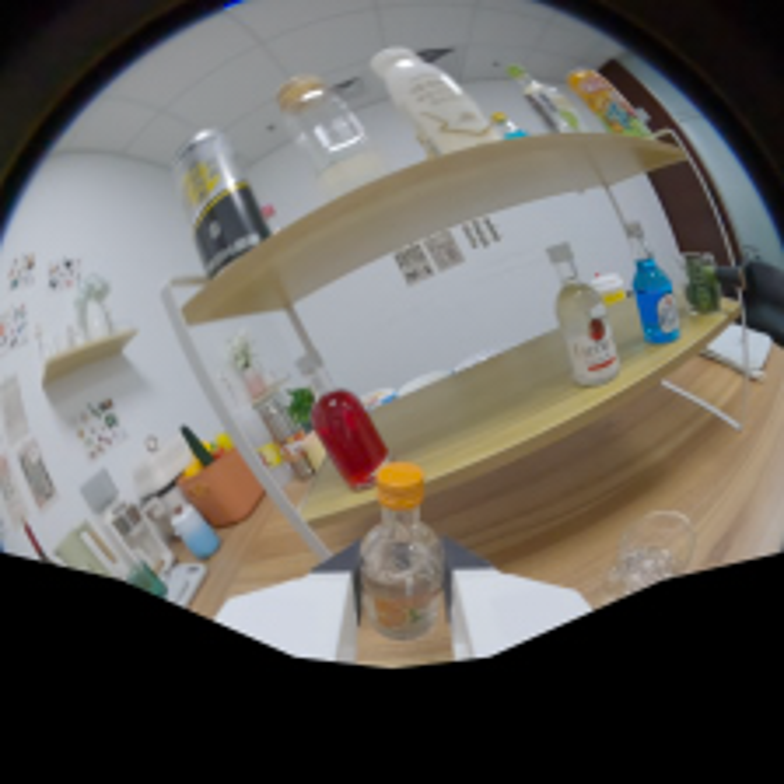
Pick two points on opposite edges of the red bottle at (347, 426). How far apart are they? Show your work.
True size: about 3.2 cm
Opposite edges: (324, 440), (366, 415)
Apparent size = sqrt((366 - 324)^2 + (440 - 415)^2) = 49 px
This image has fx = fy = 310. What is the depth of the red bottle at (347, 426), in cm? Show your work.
Distance = focal length * true size / apparent size = 310 * 3.2 / 49 = 20.2 cm
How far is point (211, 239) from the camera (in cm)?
15.2
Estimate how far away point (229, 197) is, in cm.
14.8
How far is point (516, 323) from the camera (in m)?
1.929
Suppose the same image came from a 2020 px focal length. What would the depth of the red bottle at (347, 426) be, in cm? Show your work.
Distance = focal length * true size / apparent size = 2020 * 3.2 / 49 = 131.9 cm
